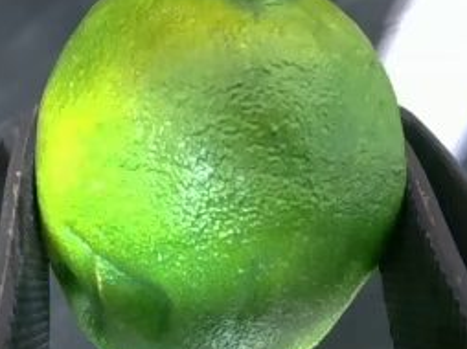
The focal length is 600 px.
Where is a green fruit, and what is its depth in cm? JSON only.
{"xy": [221, 155], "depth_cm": 7.2}
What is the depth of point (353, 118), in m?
0.08
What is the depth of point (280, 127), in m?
0.07
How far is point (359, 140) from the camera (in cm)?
8.0
